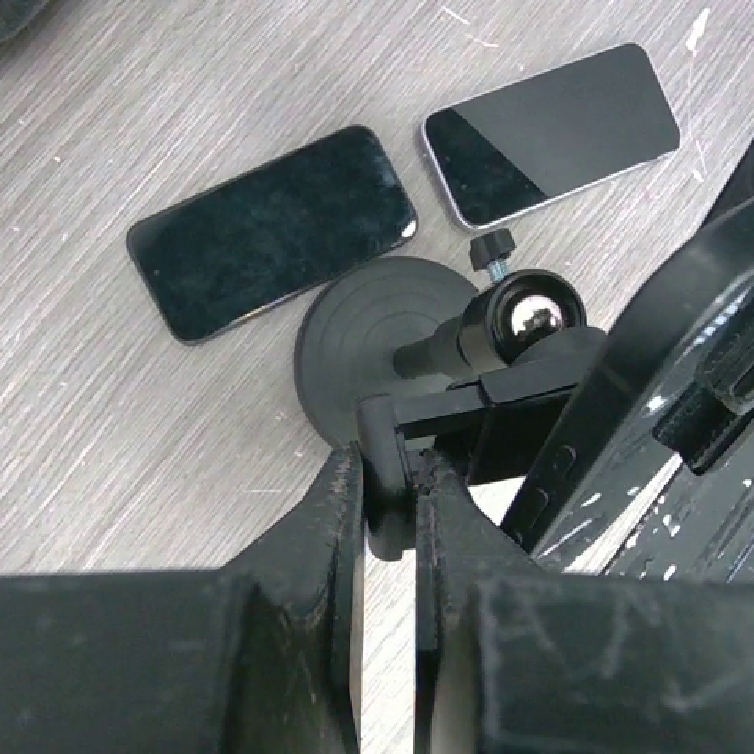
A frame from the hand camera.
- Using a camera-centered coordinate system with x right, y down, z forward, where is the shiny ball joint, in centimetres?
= (3.2, -1.5, 16.9)
